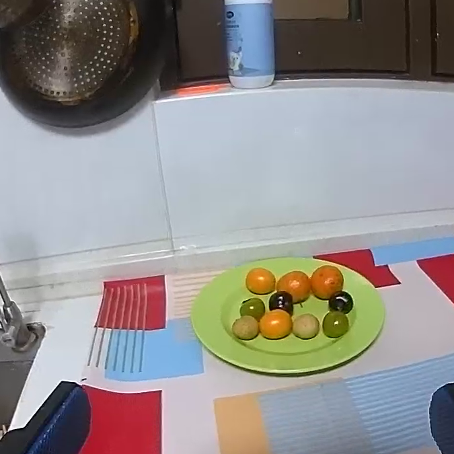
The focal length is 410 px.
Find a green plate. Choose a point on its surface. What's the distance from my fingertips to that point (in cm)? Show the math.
Where the fingertips would meet: at (259, 375), depth ≈ 13.1 cm
Green plate: at (214, 311), depth ≈ 47.4 cm
Ahead = object depth − fingertip depth = 47.4 − 13.1 = 34.3 cm
Right of the fingertips ≈ -5.2 cm
Down from the fingertips ≈ 1.5 cm
Distance = √(ahead² + right² + down²) = √(34.3² + (-5.2)² + 1.5²) = 34.7 cm
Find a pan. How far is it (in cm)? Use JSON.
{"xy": [87, 58], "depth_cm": 37.8}
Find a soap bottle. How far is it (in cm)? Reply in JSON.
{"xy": [248, 4], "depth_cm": 41.5}
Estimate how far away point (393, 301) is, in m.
0.493
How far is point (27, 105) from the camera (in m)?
0.400
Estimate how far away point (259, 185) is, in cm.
52.9
